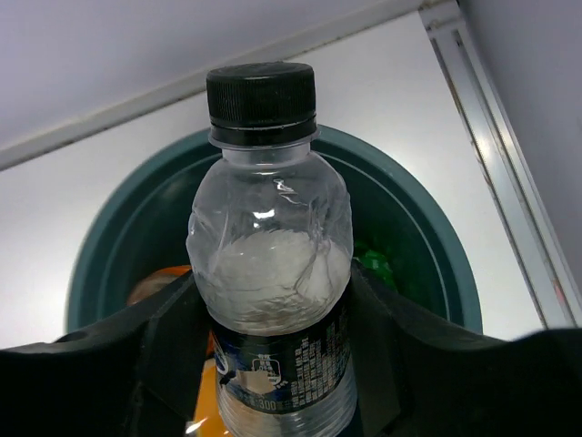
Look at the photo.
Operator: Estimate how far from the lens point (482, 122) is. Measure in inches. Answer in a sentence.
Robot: In this image, the depth of point (482, 122) is roughly 17.2in.
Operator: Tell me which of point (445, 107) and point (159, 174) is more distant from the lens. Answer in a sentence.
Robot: Seen from the camera, of point (445, 107) and point (159, 174) the further one is point (445, 107).
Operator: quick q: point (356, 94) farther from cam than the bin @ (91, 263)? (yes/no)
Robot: Yes.
